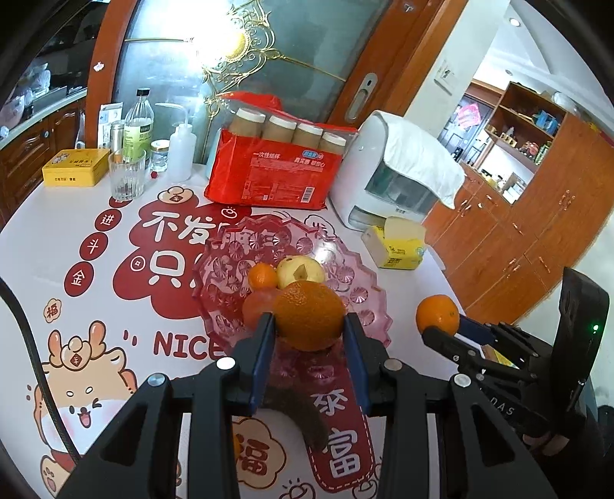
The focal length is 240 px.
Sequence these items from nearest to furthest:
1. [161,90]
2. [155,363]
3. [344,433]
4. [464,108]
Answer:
[155,363], [344,433], [161,90], [464,108]

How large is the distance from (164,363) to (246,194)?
346mm

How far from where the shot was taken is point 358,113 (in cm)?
53.9

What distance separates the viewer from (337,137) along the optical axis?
47.0 centimetres

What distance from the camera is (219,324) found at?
231 millimetres

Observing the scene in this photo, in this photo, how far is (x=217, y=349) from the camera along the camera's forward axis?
10.44 inches

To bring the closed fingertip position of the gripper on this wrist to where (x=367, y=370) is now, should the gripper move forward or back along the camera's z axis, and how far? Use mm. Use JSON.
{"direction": "back", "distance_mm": 54}

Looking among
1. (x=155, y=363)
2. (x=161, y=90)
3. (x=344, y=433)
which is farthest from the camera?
(x=161, y=90)

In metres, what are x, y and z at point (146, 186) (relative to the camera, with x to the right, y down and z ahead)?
(-0.342, -0.160, 0.407)

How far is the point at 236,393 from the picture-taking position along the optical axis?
69 millimetres

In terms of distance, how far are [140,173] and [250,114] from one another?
0.246 metres

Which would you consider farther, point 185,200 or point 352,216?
point 352,216

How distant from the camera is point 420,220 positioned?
57.1cm

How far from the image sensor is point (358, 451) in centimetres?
22.8

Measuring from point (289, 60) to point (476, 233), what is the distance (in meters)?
1.873

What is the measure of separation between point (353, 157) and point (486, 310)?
66.95 inches

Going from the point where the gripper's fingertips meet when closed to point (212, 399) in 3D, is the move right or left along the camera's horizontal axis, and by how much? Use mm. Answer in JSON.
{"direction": "left", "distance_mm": 28}

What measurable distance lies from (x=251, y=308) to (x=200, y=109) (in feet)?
1.673

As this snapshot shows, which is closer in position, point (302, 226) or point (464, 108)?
point (302, 226)

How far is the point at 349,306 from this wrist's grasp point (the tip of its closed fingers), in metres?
0.246

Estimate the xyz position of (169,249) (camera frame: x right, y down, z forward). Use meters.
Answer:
(-0.218, -0.017, 0.333)

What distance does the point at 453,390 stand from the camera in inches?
2.34

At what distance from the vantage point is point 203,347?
0.852 ft

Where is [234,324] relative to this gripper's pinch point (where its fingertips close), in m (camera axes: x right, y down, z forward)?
(-0.085, 0.042, 0.137)

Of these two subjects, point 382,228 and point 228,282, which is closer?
point 228,282

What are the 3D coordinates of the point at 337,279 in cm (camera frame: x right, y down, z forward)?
(5.3, 3.1, 39.1)

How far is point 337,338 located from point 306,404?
0.166 meters
